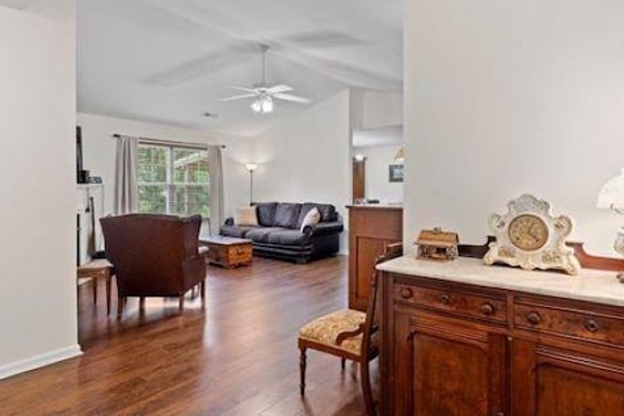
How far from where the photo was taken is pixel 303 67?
5804 mm

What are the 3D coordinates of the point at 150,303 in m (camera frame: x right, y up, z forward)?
(-1.77, -1.05, 4.42)

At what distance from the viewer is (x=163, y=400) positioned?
2.42m

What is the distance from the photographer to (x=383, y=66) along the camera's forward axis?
460 cm

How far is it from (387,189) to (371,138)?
5.42ft

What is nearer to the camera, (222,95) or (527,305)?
(527,305)

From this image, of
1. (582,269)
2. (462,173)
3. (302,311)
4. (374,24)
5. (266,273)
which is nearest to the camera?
(582,269)

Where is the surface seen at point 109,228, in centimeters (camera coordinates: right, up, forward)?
(-202, -20, 402)

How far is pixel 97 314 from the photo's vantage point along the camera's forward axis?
4036 mm

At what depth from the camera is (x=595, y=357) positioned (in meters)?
1.30

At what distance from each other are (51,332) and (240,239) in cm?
396

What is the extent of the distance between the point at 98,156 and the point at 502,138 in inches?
258

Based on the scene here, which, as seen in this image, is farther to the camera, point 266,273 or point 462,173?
point 266,273

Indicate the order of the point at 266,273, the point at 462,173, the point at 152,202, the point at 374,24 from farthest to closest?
the point at 152,202 → the point at 266,273 → the point at 374,24 → the point at 462,173

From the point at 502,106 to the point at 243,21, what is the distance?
268cm

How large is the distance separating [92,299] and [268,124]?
502cm

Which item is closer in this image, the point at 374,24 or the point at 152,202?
the point at 374,24

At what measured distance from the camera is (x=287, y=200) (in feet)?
27.3

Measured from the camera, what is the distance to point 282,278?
5.51m

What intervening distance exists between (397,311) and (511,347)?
50 cm

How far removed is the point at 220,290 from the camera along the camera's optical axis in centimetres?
491

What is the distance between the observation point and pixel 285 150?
8.31 metres

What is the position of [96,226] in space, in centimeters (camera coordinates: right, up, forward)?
(-350, -29, 656)
